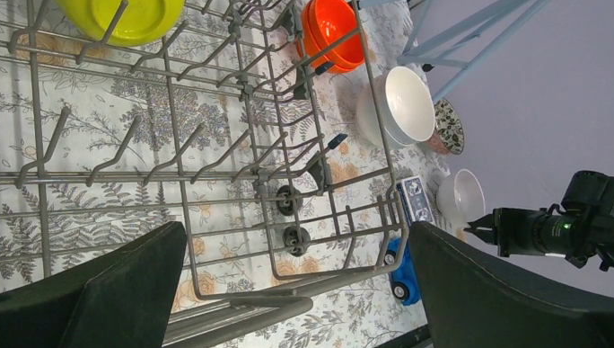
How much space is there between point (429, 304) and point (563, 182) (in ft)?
2.368

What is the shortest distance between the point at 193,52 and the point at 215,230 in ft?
0.669

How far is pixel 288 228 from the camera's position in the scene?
1.481 ft

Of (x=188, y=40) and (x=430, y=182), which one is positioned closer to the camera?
(x=188, y=40)

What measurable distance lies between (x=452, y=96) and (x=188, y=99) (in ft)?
2.053

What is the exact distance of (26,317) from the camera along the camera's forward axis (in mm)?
63

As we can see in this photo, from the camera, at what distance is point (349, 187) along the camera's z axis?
1.860 feet

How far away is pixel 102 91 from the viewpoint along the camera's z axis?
35.4 cm

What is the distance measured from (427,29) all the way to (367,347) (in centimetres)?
73.3

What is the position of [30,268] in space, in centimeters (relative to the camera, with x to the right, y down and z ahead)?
(-20.5, 7.0, 28.2)

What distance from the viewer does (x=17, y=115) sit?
0.302 meters

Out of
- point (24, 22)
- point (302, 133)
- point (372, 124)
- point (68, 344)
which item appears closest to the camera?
point (68, 344)

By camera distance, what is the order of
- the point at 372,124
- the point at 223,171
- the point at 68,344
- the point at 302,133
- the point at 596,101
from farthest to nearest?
the point at 596,101, the point at 372,124, the point at 302,133, the point at 223,171, the point at 68,344

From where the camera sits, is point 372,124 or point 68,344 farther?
point 372,124

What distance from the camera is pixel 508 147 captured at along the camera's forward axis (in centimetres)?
77.1

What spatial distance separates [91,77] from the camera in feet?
1.150

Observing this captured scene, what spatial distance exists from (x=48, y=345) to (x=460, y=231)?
0.765 meters

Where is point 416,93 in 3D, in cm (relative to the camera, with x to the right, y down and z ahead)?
(17.2, -12.6, 61.1)

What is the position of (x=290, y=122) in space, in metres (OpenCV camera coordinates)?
(-0.022, -0.068, 0.518)

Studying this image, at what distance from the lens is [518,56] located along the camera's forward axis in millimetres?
752

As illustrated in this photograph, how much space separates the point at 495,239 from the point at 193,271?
19.84 inches

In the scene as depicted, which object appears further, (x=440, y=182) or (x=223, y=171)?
(x=440, y=182)

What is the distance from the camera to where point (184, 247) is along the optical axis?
147 millimetres
